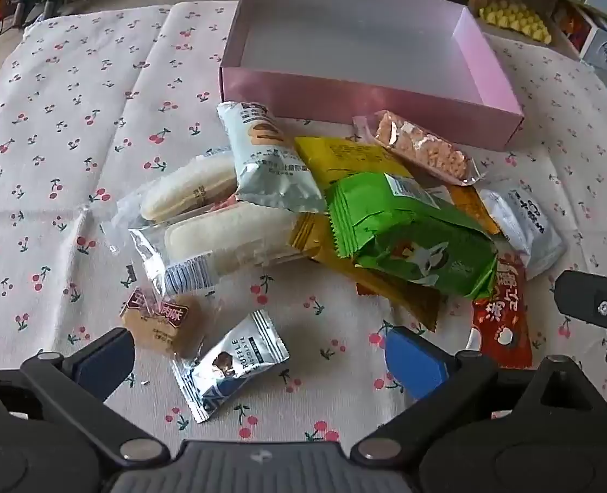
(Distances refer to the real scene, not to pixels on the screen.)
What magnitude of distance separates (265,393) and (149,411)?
64 mm

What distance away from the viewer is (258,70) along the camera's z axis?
0.866 feet

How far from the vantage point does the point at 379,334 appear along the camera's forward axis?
22.6 cm

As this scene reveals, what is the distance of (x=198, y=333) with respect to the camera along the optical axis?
20.8 centimetres

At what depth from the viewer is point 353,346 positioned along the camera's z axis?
22.1 centimetres

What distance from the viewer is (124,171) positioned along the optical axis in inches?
10.58

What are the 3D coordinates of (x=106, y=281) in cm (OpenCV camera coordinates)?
(-12.0, 2.2, 22.6)

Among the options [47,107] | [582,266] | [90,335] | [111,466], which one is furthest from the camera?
[47,107]

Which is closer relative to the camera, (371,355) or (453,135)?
(371,355)

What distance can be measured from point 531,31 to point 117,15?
48.98 inches

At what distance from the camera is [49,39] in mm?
348

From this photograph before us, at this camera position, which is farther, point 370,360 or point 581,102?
point 581,102

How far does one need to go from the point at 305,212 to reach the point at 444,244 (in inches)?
2.80

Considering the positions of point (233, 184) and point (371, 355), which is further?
point (233, 184)

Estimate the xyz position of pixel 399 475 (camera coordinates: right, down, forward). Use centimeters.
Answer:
(1.6, 3.6, 5.6)

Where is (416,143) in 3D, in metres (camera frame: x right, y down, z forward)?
(0.079, -0.070, 0.264)

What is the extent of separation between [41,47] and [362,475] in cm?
48.7

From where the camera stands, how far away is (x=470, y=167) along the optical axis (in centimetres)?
25.9

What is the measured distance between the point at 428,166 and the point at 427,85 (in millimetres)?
133

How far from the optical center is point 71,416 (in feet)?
0.21

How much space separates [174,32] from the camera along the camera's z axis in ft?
1.17

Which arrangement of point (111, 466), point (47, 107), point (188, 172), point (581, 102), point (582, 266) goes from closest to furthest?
point (111, 466)
point (188, 172)
point (582, 266)
point (47, 107)
point (581, 102)

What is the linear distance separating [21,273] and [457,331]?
0.28m
